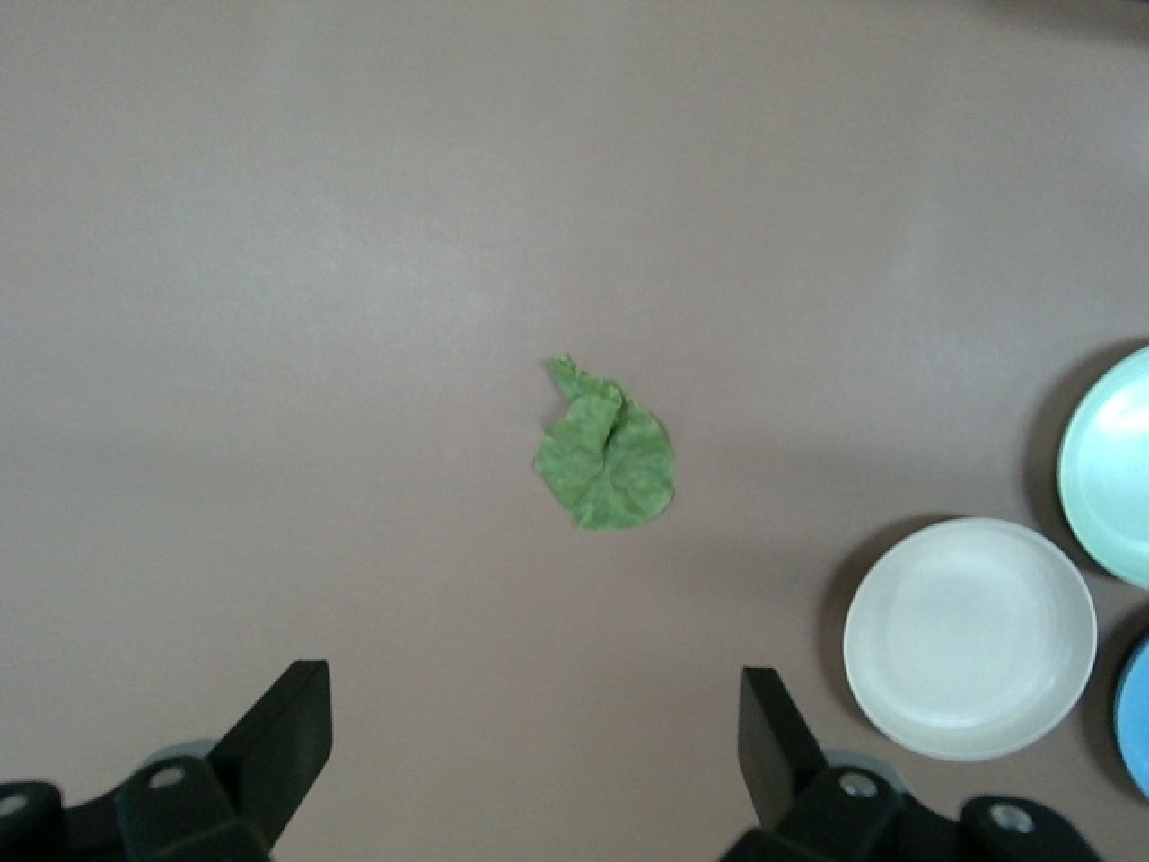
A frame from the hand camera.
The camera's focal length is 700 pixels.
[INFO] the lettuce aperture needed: 10 cm
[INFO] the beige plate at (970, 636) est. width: 20 cm
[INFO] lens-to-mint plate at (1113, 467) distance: 54 cm
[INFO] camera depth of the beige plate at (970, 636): 57 cm
